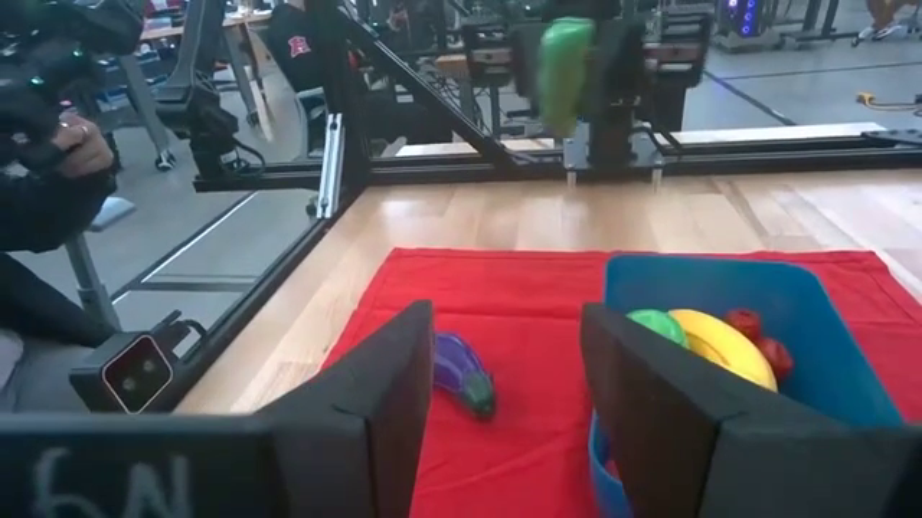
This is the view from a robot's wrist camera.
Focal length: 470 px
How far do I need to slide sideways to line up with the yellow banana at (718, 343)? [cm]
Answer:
Approximately 15.1cm to the right.
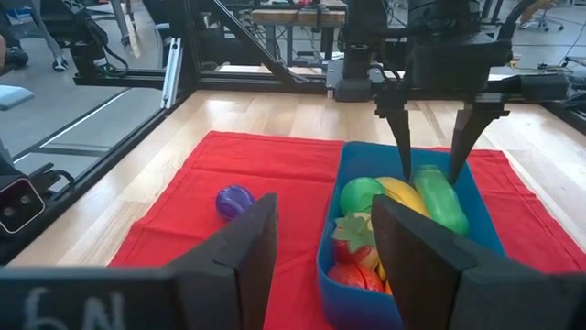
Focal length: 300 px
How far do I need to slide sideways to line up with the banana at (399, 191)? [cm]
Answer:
Approximately 9.8cm to the right.
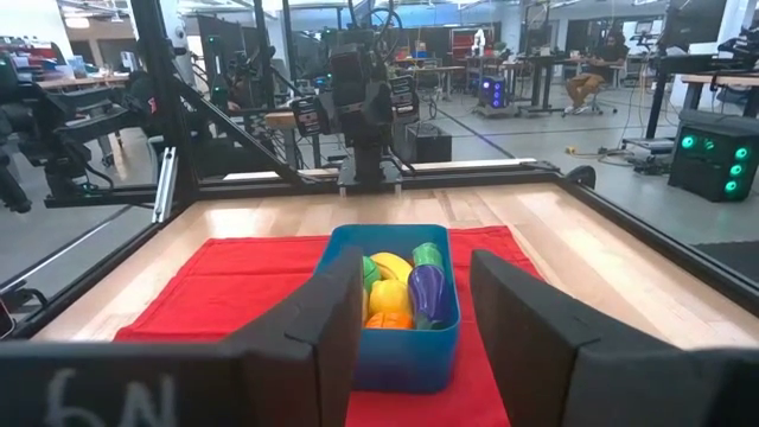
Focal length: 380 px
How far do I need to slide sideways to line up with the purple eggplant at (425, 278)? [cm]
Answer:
Approximately 3.0cm to the right.
